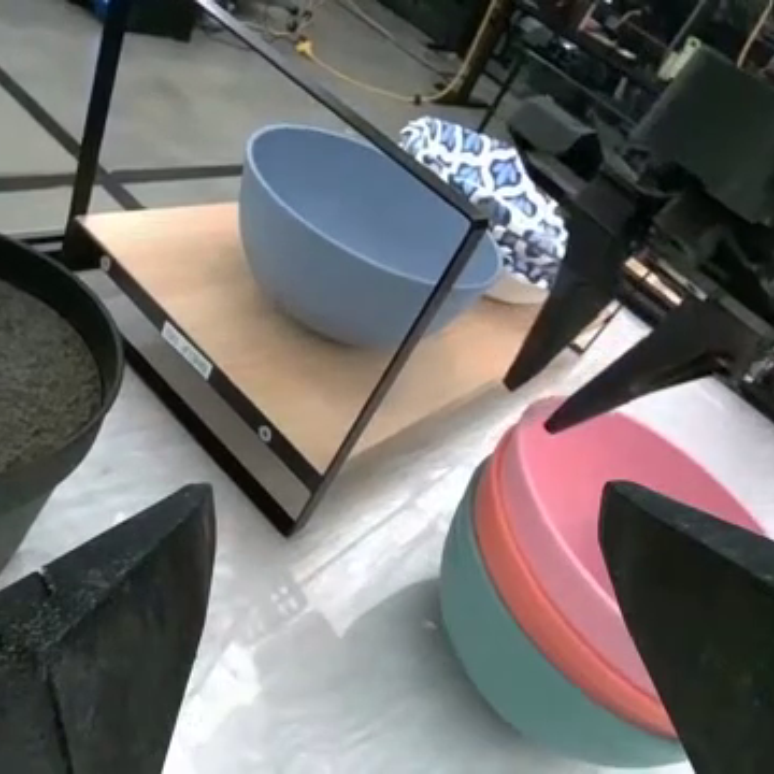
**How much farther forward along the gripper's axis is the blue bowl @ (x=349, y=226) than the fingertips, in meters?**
0.225 m ahead.

